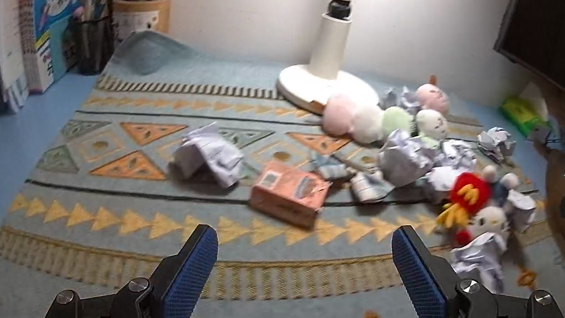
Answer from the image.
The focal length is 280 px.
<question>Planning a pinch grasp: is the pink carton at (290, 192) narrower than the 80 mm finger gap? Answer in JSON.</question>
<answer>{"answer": true}</answer>
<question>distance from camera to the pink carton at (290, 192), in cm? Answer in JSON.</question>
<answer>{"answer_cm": 22.1}</answer>
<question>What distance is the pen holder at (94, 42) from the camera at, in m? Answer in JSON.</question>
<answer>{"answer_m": 0.330}</answer>
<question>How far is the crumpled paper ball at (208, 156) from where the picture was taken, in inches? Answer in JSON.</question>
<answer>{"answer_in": 8.7}</answer>
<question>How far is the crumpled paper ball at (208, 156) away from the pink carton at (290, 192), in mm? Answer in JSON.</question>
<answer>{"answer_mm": 73}</answer>
